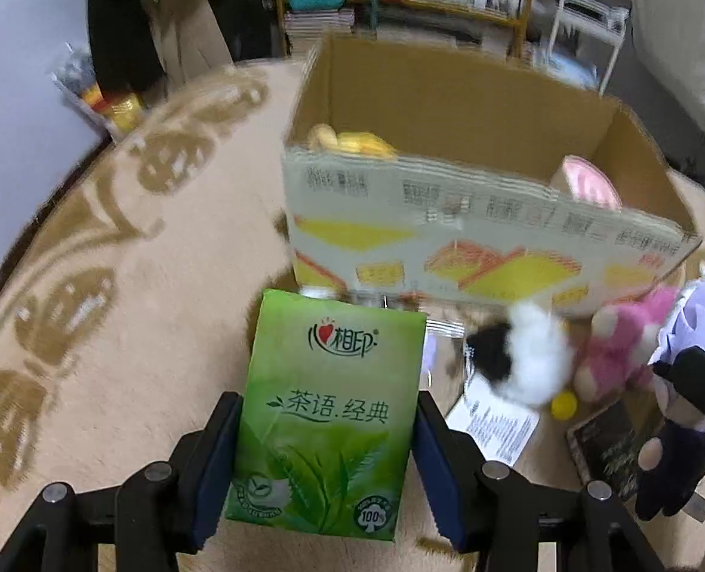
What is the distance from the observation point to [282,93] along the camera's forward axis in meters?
0.391

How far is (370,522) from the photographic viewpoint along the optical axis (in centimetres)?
9.1

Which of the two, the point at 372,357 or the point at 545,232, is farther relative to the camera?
the point at 545,232

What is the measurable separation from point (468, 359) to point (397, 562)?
128 millimetres

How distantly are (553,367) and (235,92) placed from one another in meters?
0.444

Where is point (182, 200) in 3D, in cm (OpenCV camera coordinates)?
(-14.6, -7.6, 29.0)

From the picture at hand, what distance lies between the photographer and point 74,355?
0.207m

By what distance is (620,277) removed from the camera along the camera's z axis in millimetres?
199

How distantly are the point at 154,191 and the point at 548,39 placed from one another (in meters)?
0.929

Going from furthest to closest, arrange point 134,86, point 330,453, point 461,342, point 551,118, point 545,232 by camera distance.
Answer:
point 134,86, point 551,118, point 461,342, point 545,232, point 330,453

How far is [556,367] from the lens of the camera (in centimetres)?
20.1

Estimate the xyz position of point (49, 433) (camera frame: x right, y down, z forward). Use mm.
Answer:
(-204, 99, 171)

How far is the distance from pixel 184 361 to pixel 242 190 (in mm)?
153

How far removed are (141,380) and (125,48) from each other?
3.115ft

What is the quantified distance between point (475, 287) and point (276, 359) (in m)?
0.162

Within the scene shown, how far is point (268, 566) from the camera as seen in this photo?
0.488ft

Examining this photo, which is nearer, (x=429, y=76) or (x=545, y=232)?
(x=545, y=232)

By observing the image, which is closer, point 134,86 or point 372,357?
point 372,357

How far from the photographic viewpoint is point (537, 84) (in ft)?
0.749

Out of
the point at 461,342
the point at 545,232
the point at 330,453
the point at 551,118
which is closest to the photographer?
the point at 330,453

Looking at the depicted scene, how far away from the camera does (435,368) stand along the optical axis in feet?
0.709

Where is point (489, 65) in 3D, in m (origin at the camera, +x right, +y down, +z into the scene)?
(0.104, -0.164, 0.225)

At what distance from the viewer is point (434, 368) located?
0.216 meters
